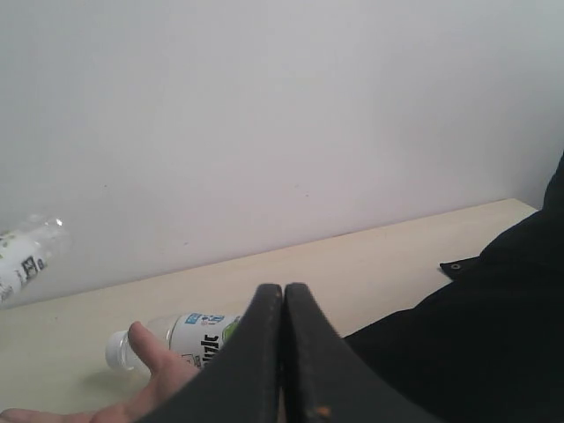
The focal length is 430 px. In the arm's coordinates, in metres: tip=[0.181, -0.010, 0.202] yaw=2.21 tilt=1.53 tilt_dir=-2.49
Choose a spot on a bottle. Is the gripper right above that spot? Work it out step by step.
Bottle: at (195, 335)
Going straight down, the gripper lands: below the image
Gap right in the image ≈ -0.121 m
Gap up in the image ≈ 0.238 m
Image right, in the arm's axes = (cos(yaw), sin(yaw)) = (cos(2.21), sin(2.21)) = (-0.597, 0.803)
Image up, in the arm's axes = (-sin(yaw), cos(yaw)) = (-0.803, -0.597)
Move = gap right · image right + gap up · image up = -0.121 · (-0.597, 0.803) + 0.238 · (-0.803, -0.597) = (-0.119, -0.239) m
Goal = tip + move = (0.181, -0.010) + (-0.119, -0.239) = (0.062, -0.249) m
Length of the move = √((-0.119)² + (-0.239)²) = 0.267 m
Lined up (within 0.02 m)? 0.267 ≥ 0.02, so no
